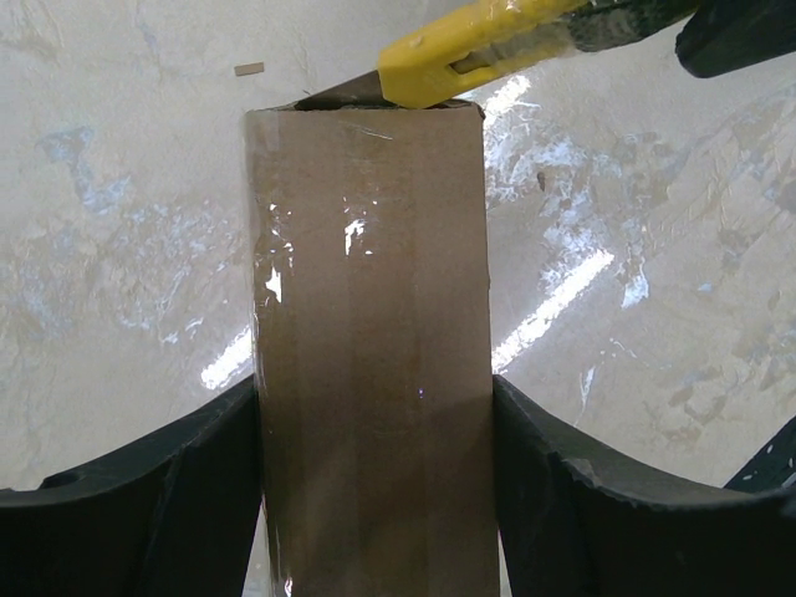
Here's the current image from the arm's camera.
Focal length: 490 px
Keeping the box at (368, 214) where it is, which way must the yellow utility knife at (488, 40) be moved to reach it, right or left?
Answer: Left
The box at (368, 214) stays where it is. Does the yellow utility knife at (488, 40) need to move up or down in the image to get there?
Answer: Down
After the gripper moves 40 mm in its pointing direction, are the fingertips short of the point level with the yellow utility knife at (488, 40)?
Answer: No
